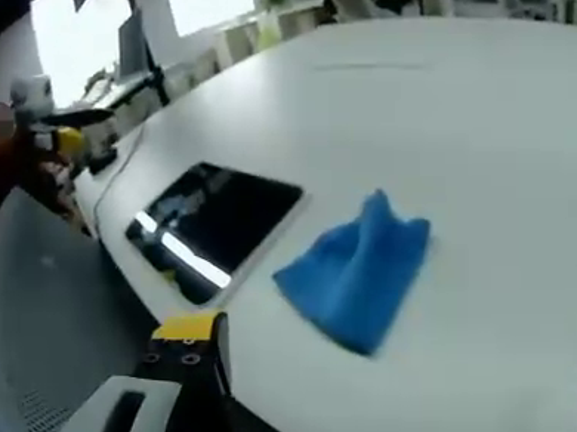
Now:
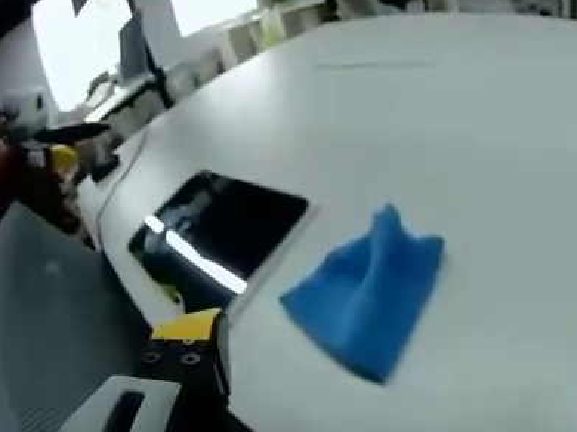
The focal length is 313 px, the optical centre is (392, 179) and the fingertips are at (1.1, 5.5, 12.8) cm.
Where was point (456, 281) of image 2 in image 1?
[444, 265]
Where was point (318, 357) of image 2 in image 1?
[307, 330]
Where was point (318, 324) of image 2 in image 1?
[308, 300]
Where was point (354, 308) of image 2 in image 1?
[342, 285]
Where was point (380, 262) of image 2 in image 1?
[368, 243]
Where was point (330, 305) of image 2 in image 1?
[320, 282]
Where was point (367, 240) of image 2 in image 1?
[357, 224]
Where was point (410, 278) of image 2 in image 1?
[398, 260]
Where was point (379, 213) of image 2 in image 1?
[369, 199]
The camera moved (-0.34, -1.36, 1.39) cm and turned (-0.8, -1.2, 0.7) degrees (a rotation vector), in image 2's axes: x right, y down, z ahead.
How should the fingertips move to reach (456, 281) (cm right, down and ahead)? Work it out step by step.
Match in image 1: (444, 265)
Lens distortion: too large to triangulate
Depth ~ 20.3 cm
Right of the camera ~ 4.4 cm
Down from the camera ~ 7.0 cm
From the fingertips = (right, down, depth) - fingertips = (4.4, 7.0, 20.3) - (1.1, 5.5, 12.8) = (3.3, 1.5, 7.5) cm
If I closed now, would that point be between the fingertips? no
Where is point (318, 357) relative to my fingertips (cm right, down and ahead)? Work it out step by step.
Match in image 1: (307, 330)
Lens distortion: too large to triangulate
Depth ~ 17.2 cm
Right of the camera ~ -4.7 cm
Down from the camera ~ 11.4 cm
From the fingertips = (right, down, depth) - fingertips = (-4.7, 11.4, 17.2) - (1.1, 5.5, 12.8) = (-5.8, 5.9, 4.4) cm
If I closed now, would that point be between the fingertips? no
